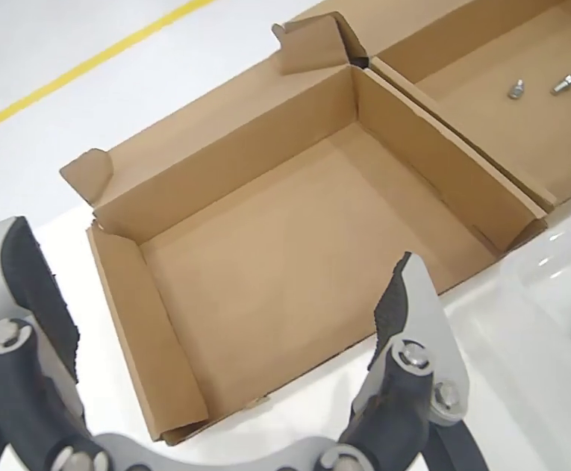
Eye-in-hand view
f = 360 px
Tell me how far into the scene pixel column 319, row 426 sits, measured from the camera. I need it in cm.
Roughly 29.4 centimeters

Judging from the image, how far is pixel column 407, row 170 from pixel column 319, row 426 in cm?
Roughly 25.6 centimeters

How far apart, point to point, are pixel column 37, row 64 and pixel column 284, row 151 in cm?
Roughly 215.9 centimeters

